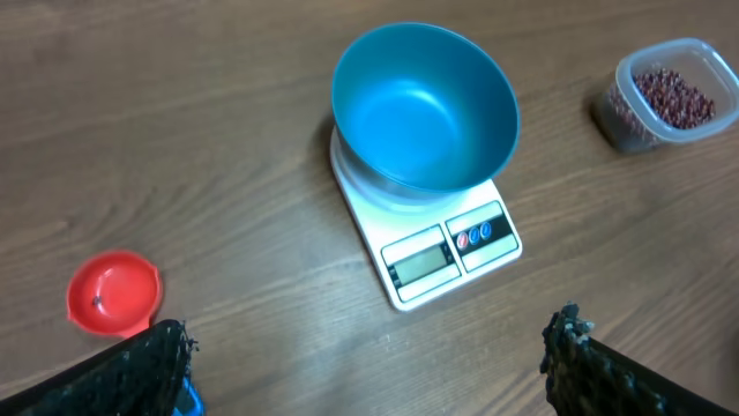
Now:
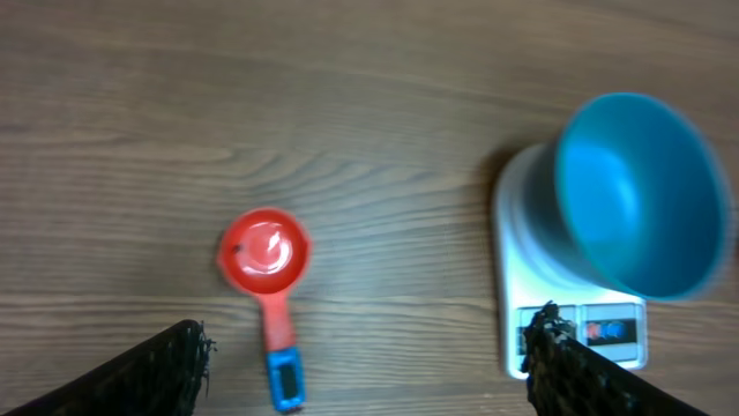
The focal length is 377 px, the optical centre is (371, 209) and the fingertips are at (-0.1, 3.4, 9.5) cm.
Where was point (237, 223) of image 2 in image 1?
[78, 279]
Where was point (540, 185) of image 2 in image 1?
[340, 138]
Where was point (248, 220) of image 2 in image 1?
[88, 272]
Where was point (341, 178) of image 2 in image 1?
[181, 203]
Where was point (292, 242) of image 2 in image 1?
[139, 275]
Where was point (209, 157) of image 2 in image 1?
[45, 234]
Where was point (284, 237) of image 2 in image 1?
[129, 274]
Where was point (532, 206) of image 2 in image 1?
[351, 157]
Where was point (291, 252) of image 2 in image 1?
[141, 284]
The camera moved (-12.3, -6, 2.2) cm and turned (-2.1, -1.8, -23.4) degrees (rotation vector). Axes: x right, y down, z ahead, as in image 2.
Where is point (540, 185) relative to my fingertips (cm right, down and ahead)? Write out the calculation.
Same point in image 1: (340, 138)
Lens distortion: small
With the camera's turn undone = (340, 138) rotated by (2.1, 1.8, 23.4) degrees = (385, 120)
Shift in x = 385 - 540 = -155 px
Pixels from centre = 385 - 371 = 14 px
Depth = (focal length · move right - pixels from centre · move ahead) / shift = (377 · (-12.3) - 14 · 2.2) / (-155) = (-4637.1 - 30.8) / (-155) = -4667.9 / (-155) = 30.1 cm
Right of the camera = (x - centre x) · depth / focal length = (540 - 371) · 30.1 / 377 = 13.5 cm
Down from the camera = (y - centre y) · depth / focal length = (185 - 209) · 30.1 / 377 = -1.9 cm
Offset = (right, down, depth) - fingertips = (13.5, -1.9, 30.1) - (-0.1, 3.4, 9.5) = (13.6, -5.3, 20.6) cm
Would closing now pinch that exact spot? no
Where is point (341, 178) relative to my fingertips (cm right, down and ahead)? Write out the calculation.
Same point in image 1: (181, 203)
Lens distortion: small
With the camera's turn undone = (181, 203) rotated by (2.1, 1.8, 23.4) degrees = (215, 118)
Shift in x = 215 - 341 = -126 px
Pixels from centre = 215 - 371 = -156 px
Depth = (focal length · move right - pixels from centre · move ahead) / shift = (377 · (-12.3) - (-156) · 2.2) / (-126) = (-4637.1 - (-343.2)) / (-126) = -4293.9 / (-126) = 34.1 cm
Right of the camera = (x - centre x) · depth / focal length = (341 - 371) · 34.1 / 377 = -2.7 cm
Down from the camera = (y - centre y) · depth / focal length = (178 - 209) · 34.1 / 377 = -2.8 cm
Offset = (right, down, depth) - fingertips = (-2.7, -2.8, 34.1) - (-0.1, 3.4, 9.5) = (-2.6, -6.2, 24.6) cm
Would closing now pinch that exact spot? no
